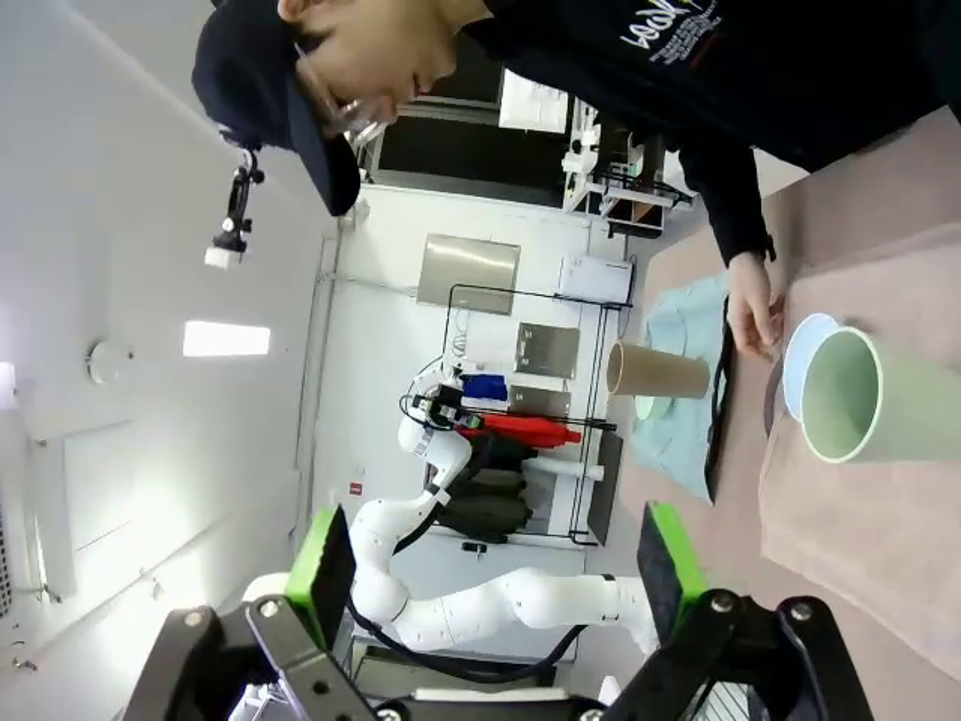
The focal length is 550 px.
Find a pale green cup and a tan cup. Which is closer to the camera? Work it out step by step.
Pale green cup: at (898, 391), depth ≈ 27.2 cm
Tan cup: at (638, 371), depth ≈ 82.9 cm
Compare the depths: 27.2 < 82.9
Answer: pale green cup
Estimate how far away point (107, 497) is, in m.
1.881
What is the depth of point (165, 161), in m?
2.023
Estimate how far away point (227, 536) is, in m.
3.002
